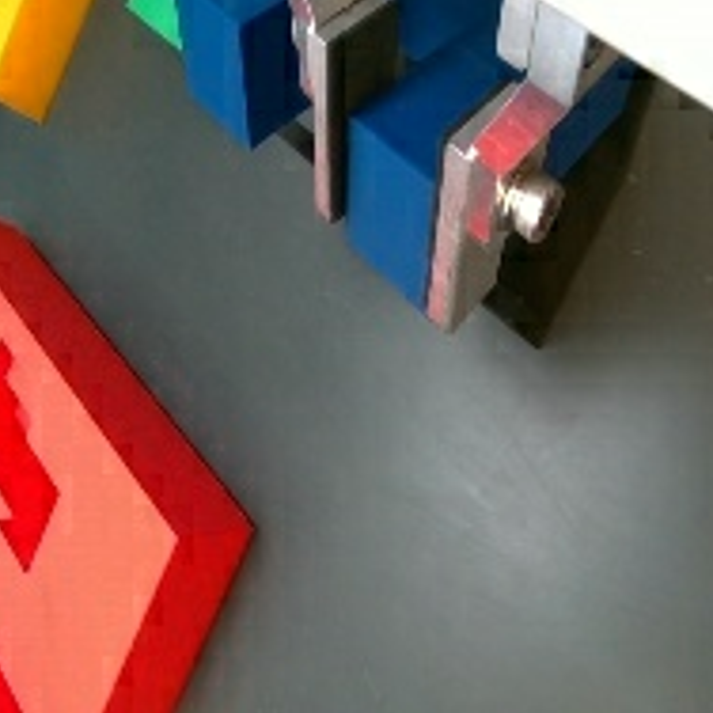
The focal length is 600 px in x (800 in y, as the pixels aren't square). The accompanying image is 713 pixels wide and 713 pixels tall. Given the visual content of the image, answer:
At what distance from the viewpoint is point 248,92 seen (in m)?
0.180

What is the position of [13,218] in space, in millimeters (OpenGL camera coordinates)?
(-222, 67, -384)

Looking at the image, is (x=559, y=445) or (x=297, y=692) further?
(x=297, y=692)

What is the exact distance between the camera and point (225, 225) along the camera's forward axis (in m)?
0.302

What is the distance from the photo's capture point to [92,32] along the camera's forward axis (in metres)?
0.366

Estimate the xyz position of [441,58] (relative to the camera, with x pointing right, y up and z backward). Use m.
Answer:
(0.023, 0.061, -0.162)

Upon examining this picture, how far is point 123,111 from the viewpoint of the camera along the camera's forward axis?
0.346 m

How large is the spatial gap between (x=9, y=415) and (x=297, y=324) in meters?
0.187

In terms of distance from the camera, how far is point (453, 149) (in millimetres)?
120

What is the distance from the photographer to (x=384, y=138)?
0.144 m

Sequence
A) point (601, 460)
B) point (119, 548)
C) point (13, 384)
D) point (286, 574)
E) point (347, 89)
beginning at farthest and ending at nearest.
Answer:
point (13, 384) → point (286, 574) → point (119, 548) → point (601, 460) → point (347, 89)

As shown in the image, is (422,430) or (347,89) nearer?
(347,89)

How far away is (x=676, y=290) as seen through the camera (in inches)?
8.13

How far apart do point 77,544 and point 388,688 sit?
13.8 centimetres

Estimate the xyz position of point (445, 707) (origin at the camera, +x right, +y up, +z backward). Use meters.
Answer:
(0.035, -0.102, -0.228)

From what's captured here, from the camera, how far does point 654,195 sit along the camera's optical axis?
0.698 feet

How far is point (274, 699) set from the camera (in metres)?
0.262

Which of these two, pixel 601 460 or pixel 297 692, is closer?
pixel 601 460

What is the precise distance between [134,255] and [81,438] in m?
0.100

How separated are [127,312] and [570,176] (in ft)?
0.771

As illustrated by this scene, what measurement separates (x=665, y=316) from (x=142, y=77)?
0.290m

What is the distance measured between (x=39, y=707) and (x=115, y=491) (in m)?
0.080

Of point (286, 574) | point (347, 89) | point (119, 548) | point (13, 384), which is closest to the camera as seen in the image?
point (347, 89)
